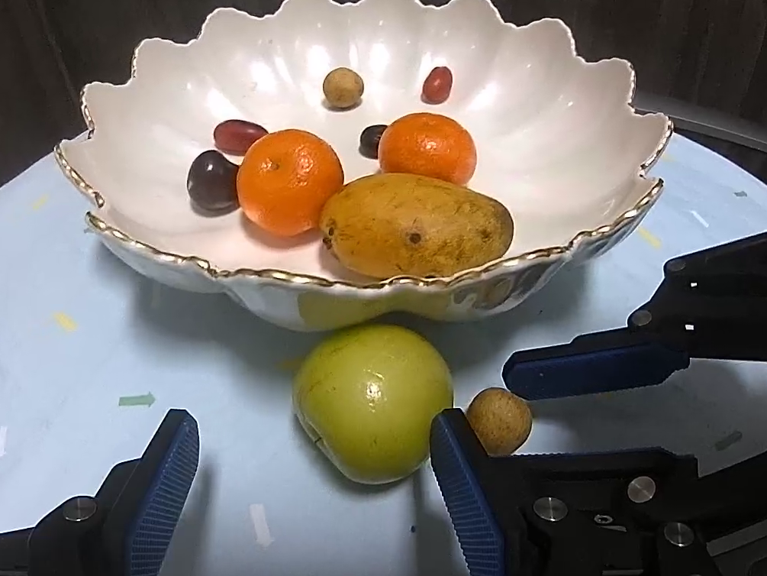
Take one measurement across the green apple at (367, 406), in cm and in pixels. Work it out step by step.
Real size ~ 4.3 cm
Opposite edges: (323, 450), (430, 344)
Size in the image = sqrt((430 - 323)**2 + (450 - 344)**2) = 151 px
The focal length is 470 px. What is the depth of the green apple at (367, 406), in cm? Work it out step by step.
Distance from the camera = focal length * real size / size in the image = 470 * 4.3 / 151 = 13.4 cm
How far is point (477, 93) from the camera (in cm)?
27.3
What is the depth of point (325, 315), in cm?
12.8
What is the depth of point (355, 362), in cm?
12.7
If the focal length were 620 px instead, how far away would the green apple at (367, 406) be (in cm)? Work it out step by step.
Distance from the camera = focal length * real size / size in the image = 620 * 4.3 / 151 = 17.7 cm
